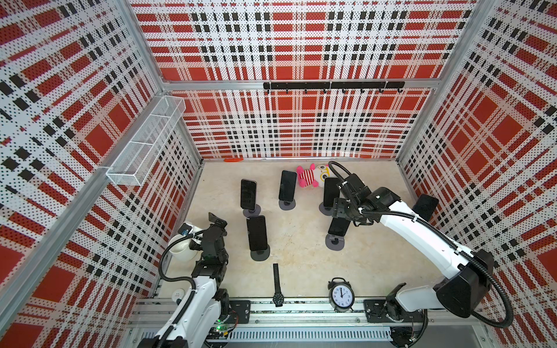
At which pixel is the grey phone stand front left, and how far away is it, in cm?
(262, 255), 88.2 cm
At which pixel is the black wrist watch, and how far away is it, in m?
(278, 299), 0.772 m
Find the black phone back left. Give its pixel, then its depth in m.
(249, 187), 0.905 m
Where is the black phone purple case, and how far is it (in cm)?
(258, 238), 82.7 cm
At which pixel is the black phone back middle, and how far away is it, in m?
(287, 190), 0.963 m
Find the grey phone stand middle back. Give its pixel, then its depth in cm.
(286, 205), 103.0 cm
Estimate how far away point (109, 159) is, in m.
0.65
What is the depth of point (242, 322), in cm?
72.7
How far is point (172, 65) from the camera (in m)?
0.86
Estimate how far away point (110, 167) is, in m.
0.63
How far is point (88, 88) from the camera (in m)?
0.60
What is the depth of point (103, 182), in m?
0.61
